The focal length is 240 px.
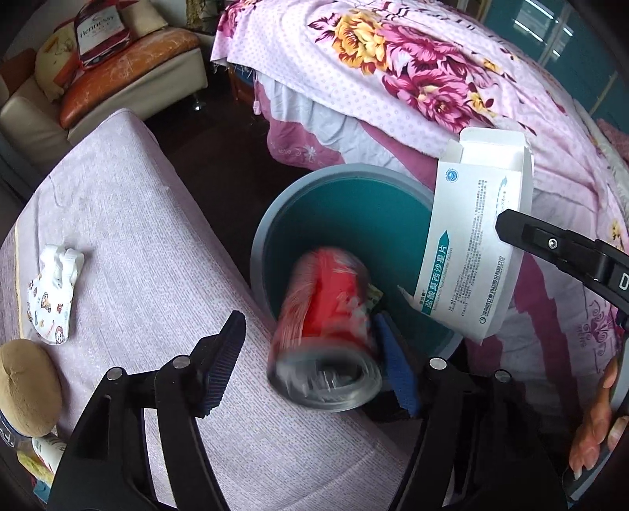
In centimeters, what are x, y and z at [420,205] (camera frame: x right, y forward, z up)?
(13.4, 26.1, 6.0)

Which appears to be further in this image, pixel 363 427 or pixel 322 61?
pixel 322 61

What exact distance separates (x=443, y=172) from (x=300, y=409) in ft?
0.567

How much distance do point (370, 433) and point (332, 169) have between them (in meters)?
0.245

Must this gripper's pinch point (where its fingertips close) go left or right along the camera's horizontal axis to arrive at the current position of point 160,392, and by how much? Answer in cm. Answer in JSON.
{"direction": "left", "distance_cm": 4.5}

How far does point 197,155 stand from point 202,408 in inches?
39.68

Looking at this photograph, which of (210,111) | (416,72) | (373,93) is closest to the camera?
(416,72)

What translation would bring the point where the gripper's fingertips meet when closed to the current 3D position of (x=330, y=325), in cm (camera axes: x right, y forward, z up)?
(0.9, -3.5, 0.6)

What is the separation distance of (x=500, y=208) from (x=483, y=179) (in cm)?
2.1

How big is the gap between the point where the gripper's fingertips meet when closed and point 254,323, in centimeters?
3.5

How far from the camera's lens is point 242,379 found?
0.127 meters

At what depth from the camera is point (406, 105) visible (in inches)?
9.33

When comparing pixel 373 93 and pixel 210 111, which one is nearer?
pixel 373 93

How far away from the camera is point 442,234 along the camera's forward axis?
0.141 metres

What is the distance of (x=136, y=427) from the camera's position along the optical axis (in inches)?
1.97

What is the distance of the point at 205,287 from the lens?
14.5 cm

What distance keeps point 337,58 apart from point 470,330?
35.5 cm

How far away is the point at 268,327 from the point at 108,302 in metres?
0.129

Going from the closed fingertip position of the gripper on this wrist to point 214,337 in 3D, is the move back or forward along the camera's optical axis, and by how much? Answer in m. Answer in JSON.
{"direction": "back", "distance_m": 0.039}

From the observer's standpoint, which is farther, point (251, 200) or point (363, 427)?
point (251, 200)

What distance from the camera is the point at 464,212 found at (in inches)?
4.93

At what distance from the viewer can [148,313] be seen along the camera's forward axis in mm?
137

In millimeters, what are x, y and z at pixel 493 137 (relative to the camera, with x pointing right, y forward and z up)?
(121, 109, 78)

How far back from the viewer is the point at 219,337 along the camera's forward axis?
0.299ft

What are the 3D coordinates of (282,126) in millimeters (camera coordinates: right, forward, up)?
(-55, 472, 282)

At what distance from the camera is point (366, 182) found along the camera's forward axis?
267 millimetres

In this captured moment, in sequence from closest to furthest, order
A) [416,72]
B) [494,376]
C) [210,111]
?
[494,376] → [416,72] → [210,111]
